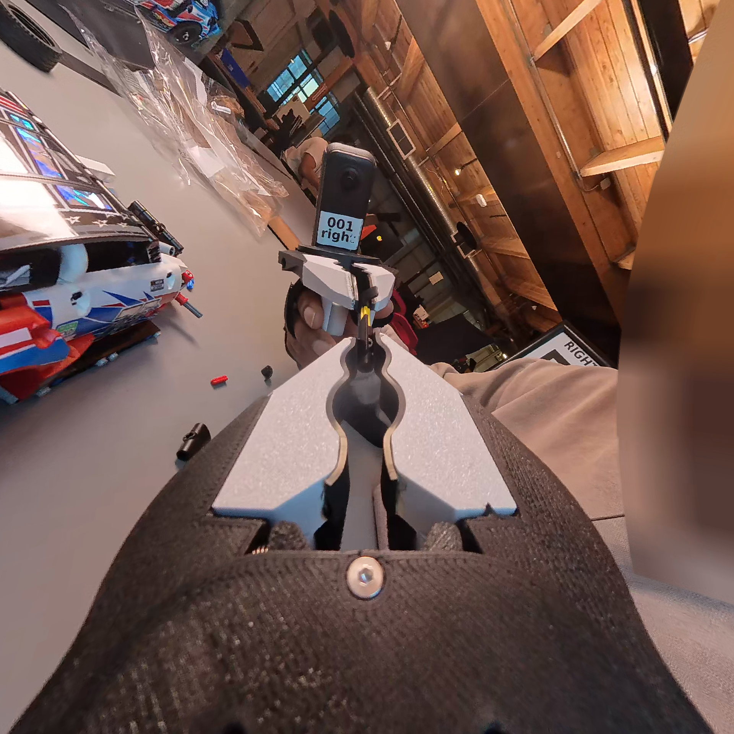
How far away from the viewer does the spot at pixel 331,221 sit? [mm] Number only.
279

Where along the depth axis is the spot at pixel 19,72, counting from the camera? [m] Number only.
0.258

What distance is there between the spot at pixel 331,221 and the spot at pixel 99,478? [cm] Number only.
24.7

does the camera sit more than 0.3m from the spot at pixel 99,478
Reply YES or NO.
NO.

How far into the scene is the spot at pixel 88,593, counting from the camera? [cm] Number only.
10.9

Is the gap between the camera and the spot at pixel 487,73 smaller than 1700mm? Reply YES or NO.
NO.

